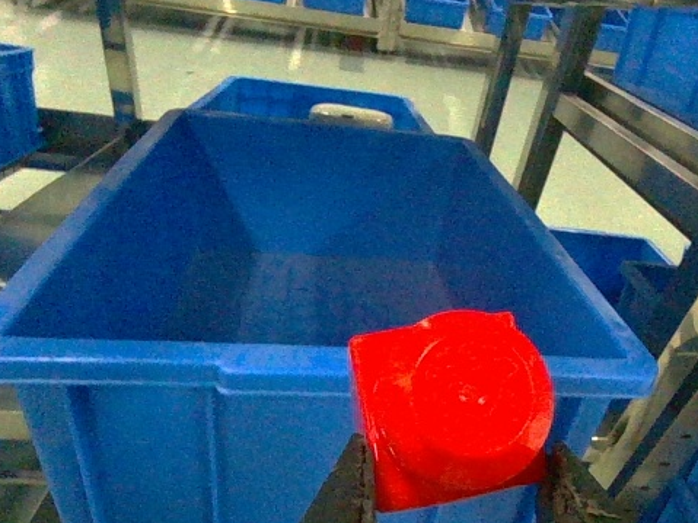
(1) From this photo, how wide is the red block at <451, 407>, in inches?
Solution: I'd say 1.2 in.
